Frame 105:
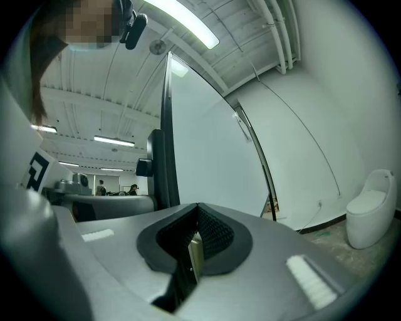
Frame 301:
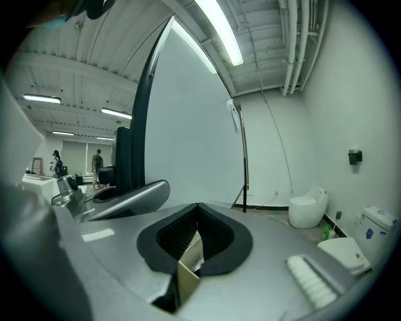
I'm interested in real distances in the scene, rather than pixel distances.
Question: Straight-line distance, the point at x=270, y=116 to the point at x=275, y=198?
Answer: Around 160 cm

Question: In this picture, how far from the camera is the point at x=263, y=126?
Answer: Around 161 cm

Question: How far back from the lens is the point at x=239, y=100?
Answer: Around 188 cm

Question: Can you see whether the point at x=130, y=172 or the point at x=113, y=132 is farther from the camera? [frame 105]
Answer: The point at x=130, y=172

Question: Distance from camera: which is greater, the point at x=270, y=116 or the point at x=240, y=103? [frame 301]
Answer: The point at x=240, y=103

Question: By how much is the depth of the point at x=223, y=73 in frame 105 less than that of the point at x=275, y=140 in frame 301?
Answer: 22 cm

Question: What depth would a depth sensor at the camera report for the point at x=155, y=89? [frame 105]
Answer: Around 133 cm

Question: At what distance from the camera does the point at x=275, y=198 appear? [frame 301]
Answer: Around 141 cm

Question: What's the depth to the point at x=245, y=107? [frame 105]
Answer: Around 142 cm

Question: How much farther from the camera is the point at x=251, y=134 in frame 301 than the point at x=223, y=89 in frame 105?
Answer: 31 cm

